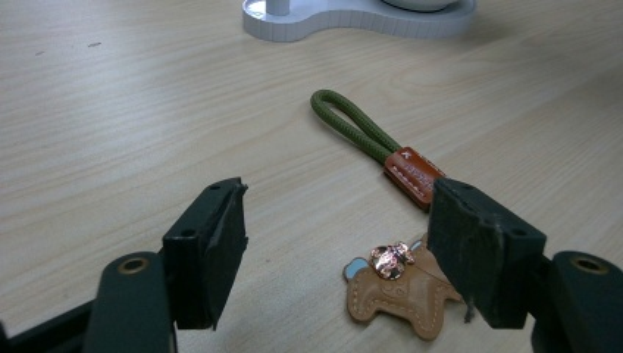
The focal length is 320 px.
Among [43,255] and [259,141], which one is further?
[259,141]

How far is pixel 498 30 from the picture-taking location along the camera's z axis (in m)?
0.319

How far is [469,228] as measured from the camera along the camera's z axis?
78mm

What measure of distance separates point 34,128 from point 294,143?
0.138 metres

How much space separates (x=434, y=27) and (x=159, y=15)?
23.7cm

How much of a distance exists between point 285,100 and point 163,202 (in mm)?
99

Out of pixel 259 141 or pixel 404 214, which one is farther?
pixel 259 141

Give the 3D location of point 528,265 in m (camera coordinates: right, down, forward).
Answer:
(0.046, 0.019, 0.067)

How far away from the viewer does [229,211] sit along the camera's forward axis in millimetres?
84

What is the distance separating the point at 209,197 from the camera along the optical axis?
0.084m

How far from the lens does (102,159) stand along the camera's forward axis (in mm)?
160

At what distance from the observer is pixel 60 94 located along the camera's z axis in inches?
7.37

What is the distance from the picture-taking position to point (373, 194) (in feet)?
0.538

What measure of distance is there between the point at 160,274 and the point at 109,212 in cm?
9.9

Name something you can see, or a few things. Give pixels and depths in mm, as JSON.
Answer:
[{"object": "tan leather animal charm", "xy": [397, 290], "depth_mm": 127}]

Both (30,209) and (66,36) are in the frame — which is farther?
(66,36)

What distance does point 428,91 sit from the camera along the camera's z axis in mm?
233

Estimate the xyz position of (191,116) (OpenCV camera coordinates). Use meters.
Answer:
(-0.071, -0.035, 0.187)
